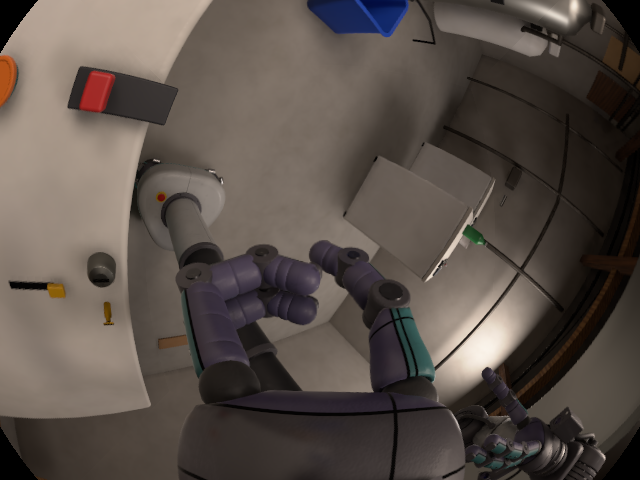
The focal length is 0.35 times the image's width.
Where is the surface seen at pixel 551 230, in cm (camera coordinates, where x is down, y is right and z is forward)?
(-12.0, 291.6, 172.2)

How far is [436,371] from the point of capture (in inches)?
102.16

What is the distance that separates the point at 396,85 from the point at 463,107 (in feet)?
6.12

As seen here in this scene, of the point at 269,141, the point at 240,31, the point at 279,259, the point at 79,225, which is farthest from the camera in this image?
the point at 269,141

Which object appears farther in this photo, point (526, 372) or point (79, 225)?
point (526, 372)

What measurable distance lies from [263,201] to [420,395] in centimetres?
146.5

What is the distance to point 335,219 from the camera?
6.877ft

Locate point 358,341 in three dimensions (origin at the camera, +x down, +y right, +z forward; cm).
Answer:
(171.5, 65.0, 346.9)

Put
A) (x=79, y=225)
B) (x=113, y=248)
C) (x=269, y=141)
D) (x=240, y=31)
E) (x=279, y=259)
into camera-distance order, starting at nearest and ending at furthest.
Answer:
(x=279, y=259) → (x=79, y=225) → (x=113, y=248) → (x=240, y=31) → (x=269, y=141)

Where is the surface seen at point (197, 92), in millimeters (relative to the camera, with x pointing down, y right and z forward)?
(-670, -557, 752)

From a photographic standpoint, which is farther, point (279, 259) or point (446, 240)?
point (446, 240)

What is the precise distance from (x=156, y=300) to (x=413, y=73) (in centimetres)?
280.5

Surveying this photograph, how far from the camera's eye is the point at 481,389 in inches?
82.74

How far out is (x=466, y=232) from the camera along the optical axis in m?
1.68

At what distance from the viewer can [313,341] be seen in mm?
3254

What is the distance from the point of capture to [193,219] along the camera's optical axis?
2.248 feet

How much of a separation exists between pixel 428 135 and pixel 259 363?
2.90 metres

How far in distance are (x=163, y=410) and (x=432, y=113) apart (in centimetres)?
428.1

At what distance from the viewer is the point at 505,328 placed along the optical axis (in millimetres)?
2054

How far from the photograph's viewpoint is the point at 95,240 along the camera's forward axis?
216mm

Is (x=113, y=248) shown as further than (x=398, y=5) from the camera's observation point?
No

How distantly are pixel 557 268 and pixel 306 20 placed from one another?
353.4cm

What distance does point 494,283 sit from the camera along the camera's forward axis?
7.312 ft
